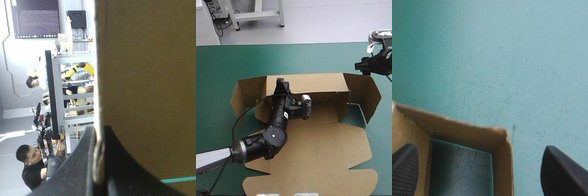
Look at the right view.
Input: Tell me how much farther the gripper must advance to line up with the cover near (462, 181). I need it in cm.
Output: 18.7cm along the approach axis.
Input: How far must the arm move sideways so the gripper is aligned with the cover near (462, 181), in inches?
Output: That's 1.0in left.
